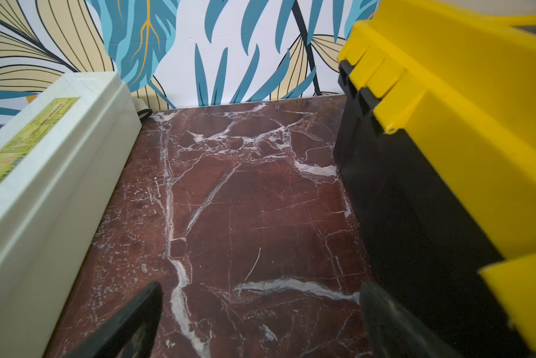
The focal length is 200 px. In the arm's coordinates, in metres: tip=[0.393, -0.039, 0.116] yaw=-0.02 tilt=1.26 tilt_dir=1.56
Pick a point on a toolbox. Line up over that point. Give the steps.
Toolbox: at (442, 124)
Going straight down, the gripper lands at: (263, 336)
Gap right in the image ≈ 0.090 m
Gap up in the image ≈ 0.056 m
Image right, in the arm's axes = (cos(yaw), sin(yaw)) = (cos(-0.02), sin(-0.02)) = (1.000, -0.020)
Image up, in the arm's axes = (-sin(yaw), cos(yaw)) = (0.020, 1.000)
Move = gap right · image right + gap up · image up = 0.090 · (1.000, -0.020) + 0.056 · (0.020, 1.000) = (0.091, 0.054) m
New position = tip + move = (0.393, -0.039) + (0.091, 0.054) = (0.484, 0.015) m
Length of the move = √(0.091² + 0.054²) = 0.106 m
Lined up already (within 0.02 m)? 0.106 ≥ 0.02, so no
